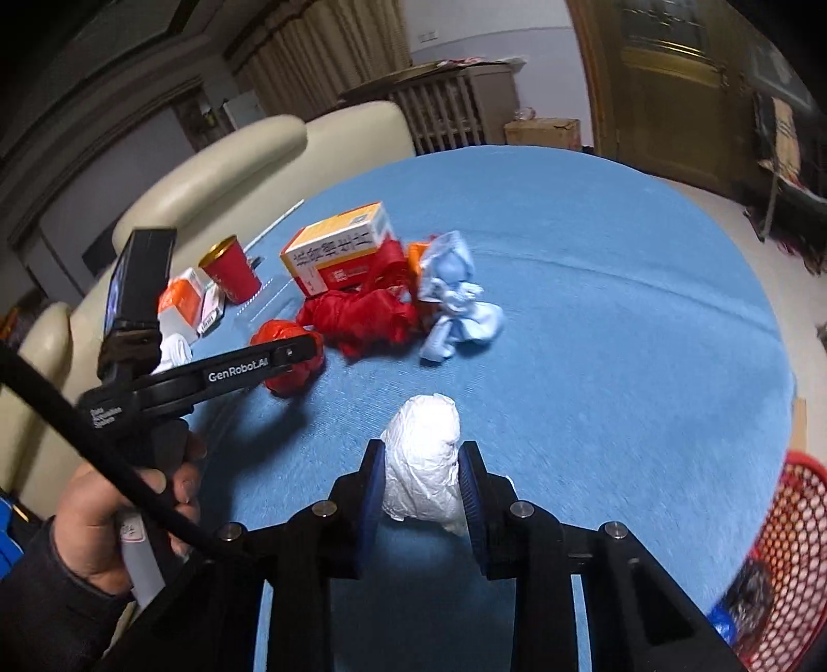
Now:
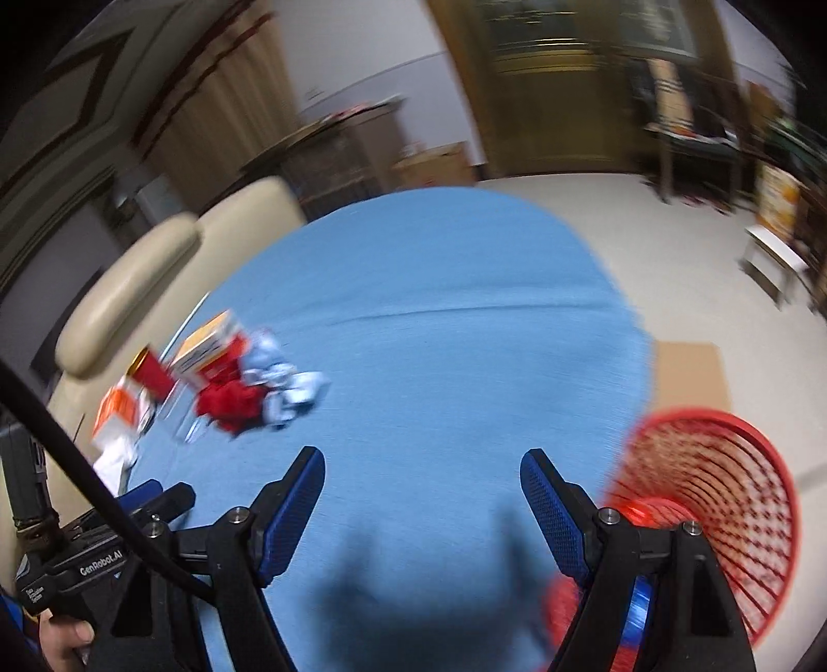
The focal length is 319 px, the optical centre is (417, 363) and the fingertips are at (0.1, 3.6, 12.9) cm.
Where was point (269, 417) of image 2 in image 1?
[430, 348]
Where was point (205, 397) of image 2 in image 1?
[321, 303]
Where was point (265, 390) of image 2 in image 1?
[431, 312]
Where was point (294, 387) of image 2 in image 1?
[473, 318]
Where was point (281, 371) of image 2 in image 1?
[469, 293]
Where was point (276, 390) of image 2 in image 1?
[451, 315]
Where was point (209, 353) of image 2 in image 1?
[349, 247]
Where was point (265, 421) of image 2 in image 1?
[417, 352]
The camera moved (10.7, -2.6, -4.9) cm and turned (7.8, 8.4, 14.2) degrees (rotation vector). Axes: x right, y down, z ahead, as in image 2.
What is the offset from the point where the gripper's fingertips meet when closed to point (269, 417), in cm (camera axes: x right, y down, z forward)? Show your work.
In image 1: (430, 348)
Lens distortion: too large to triangulate
Depth ≈ 25.4 cm
Right of the camera ≈ -13.0 cm
Down from the camera ≈ 4.7 cm
From the fingertips = (right, down, depth) - fingertips = (-13.0, 4.7, 25.4) - (0.1, 3.6, 12.9) = (-13.1, 1.1, 12.5) cm
If I closed now, would that point be between the fingertips? no
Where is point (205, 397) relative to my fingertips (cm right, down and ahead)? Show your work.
In image 1: (321, 303)
Lens distortion: too large to triangulate
Depth ≈ 27.8 cm
Right of the camera ≈ -22.2 cm
Down from the camera ≈ 3.5 cm
From the fingertips = (right, down, depth) - fingertips = (-22.2, 3.5, 27.8) - (0.1, 3.6, 12.9) = (-22.3, -0.1, 14.9) cm
If I closed now, would that point be between the fingertips? no
